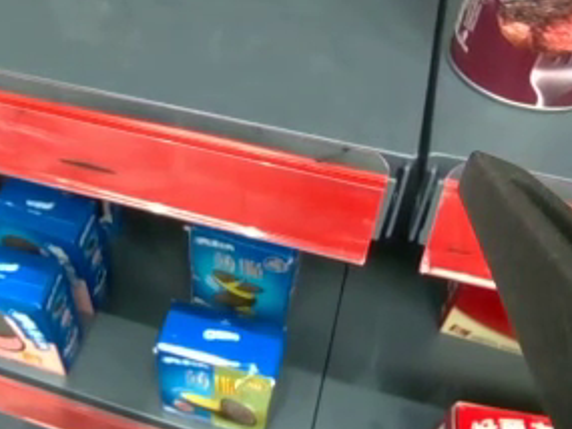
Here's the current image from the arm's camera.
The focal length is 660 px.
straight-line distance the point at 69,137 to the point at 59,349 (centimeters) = 33
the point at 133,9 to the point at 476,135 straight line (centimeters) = 18
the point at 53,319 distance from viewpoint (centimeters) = 54
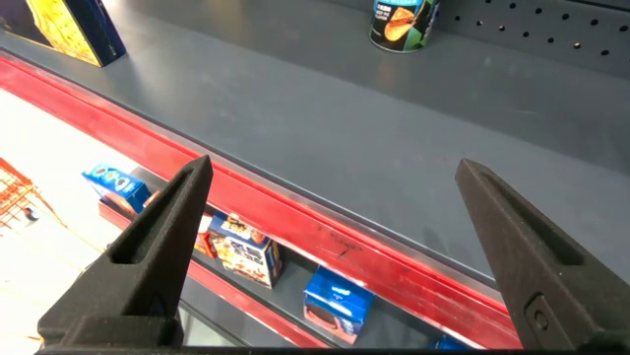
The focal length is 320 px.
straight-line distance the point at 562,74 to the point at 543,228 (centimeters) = 39
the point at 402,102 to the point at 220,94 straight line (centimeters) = 19
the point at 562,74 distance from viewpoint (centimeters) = 38
